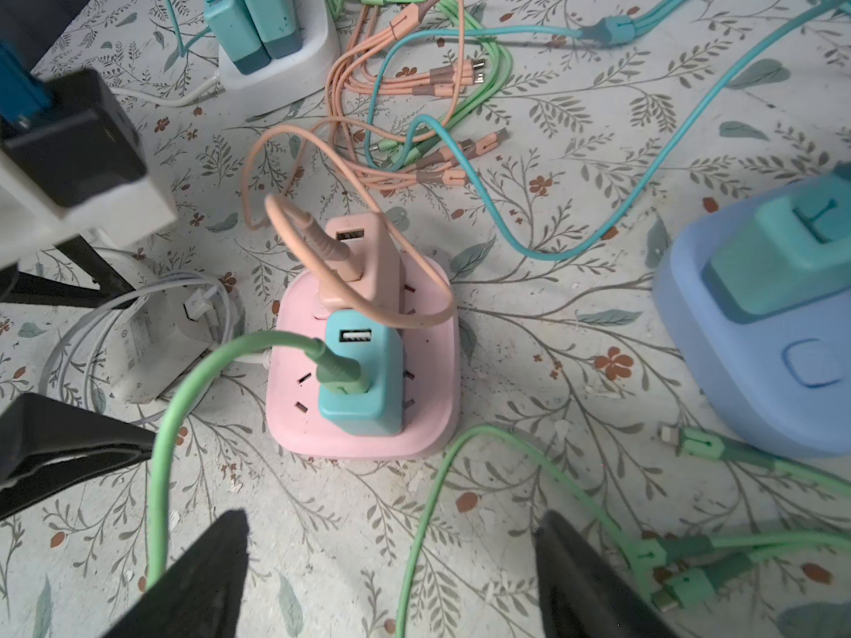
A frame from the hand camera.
Query: Which of the white charger block @ x=260, y=91 or the teal plug @ x=366, y=412 would a wiper moving downward from the image's top border reach sooner? Answer in JSON.
Result: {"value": "the white charger block"}
Query: If someone blew on the white charger block @ x=260, y=91 from the side facing away from the middle of the photo, which way would it drift in the image, left or right? Answer in JSON.
Result: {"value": "right"}
